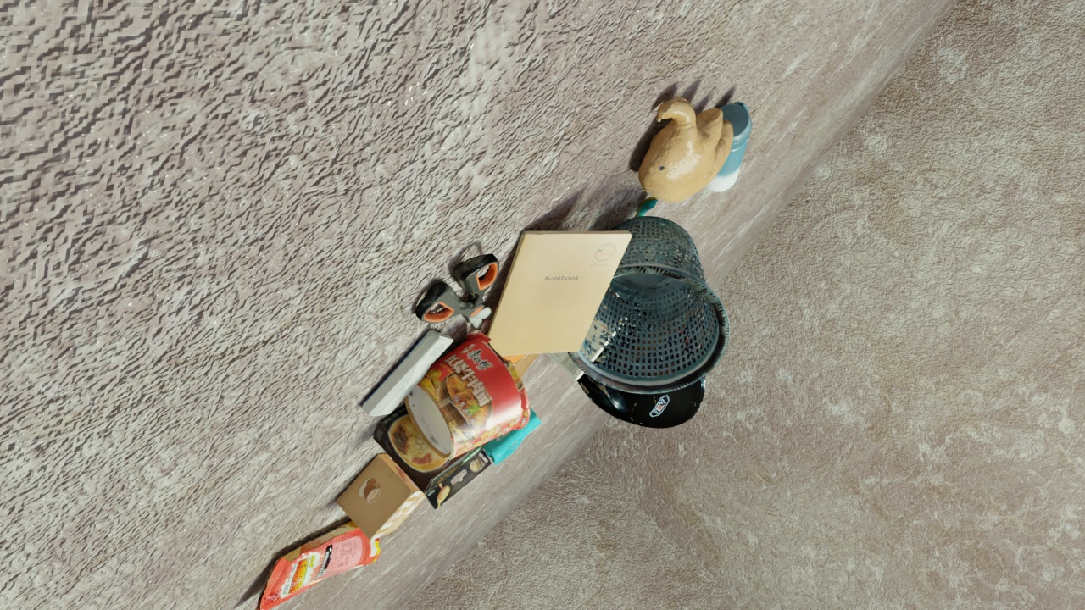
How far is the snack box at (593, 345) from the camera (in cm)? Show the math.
Edges: (605, 322), (563, 368)
Physical size parallel to the image plane ≈ 11.0 cm
Apparent size = √((605 − 563)² + (368 − 322)²) = 62 px
Focal length ≈ 780 px
Distance = focal length × physical size ÷ apparent size = 780 × 11.0 ÷ 62 = 138.4 cm
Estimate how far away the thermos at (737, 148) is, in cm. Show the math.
Edges: (738, 101), (722, 192)
Physical size parallel to the image plane ≈ 14.4 cm
Apparent size = √((738 − 722)² + (192 − 101)²) = 92 px
Distance = focal length × physical size ÷ apparent size = 780 × 14.4 ÷ 92 = 122.1 cm
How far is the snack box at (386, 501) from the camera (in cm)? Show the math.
Edges: (354, 523), (405, 473)
Physical size parallel to the image plane ≈ 10.3 cm
Apparent size = √((405 − 354)² + (523 − 473)²) = 71 px
Distance = focal length × physical size ÷ apparent size = 780 × 10.3 ÷ 71 = 113.2 cm
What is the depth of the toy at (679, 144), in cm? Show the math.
Edges: (688, 101), (657, 200)
Physical size parallel to the image plane ≈ 13.5 cm
Apparent size = √((688 − 657)² + (200 − 101)²) = 104 px
Distance = focal length × physical size ÷ apparent size = 780 × 13.5 ÷ 104 = 101.2 cm
